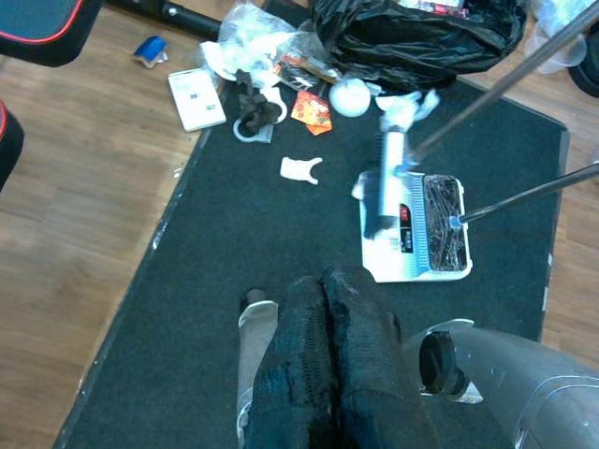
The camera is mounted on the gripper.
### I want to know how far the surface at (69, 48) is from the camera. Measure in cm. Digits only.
37.2

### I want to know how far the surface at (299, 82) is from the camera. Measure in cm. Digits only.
91.9

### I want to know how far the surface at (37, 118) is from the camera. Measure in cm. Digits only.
80.0

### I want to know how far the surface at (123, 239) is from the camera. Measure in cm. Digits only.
78.4

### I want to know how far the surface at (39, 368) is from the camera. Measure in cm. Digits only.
70.3

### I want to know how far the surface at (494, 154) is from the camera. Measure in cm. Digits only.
102.0

